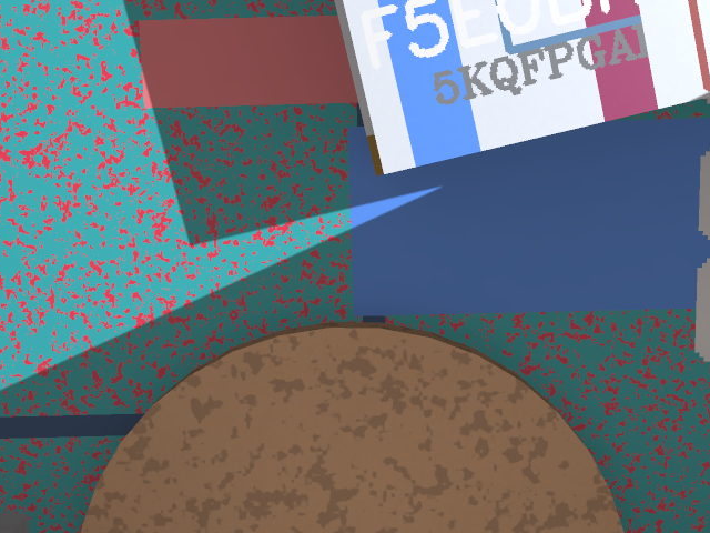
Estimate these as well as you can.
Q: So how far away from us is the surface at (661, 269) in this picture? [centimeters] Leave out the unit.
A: 13.1
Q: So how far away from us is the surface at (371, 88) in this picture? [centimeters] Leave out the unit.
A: 10.4
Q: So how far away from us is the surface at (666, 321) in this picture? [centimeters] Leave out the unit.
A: 13.2
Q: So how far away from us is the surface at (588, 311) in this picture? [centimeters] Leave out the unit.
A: 13.2
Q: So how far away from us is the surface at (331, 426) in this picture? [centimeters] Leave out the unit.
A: 13.2
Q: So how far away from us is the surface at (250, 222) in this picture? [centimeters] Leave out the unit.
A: 13.2
